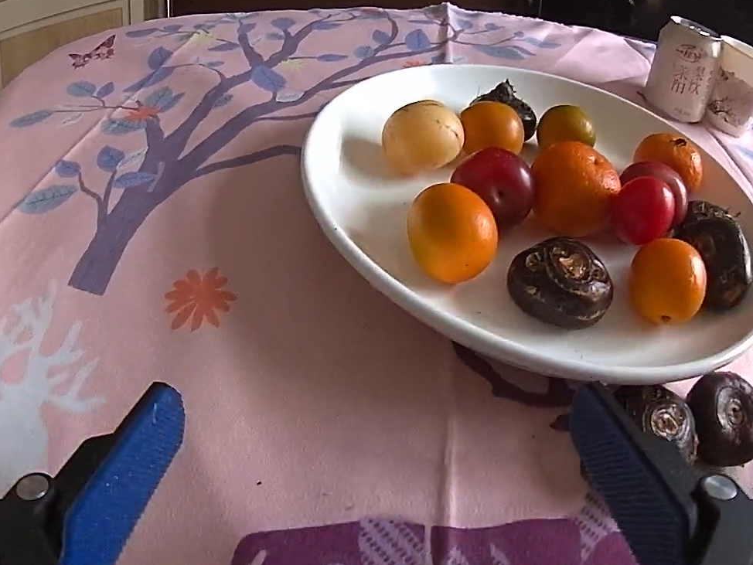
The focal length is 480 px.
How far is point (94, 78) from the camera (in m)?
0.37
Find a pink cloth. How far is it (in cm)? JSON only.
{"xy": [371, 551], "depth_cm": 12.5}
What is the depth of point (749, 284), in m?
0.17
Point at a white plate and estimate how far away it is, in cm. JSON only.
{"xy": [358, 202], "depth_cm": 22.1}
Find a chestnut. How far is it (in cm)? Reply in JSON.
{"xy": [560, 282], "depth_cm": 16.7}
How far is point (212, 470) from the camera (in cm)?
14.0
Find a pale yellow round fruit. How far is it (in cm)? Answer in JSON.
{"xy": [422, 136], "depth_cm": 23.0}
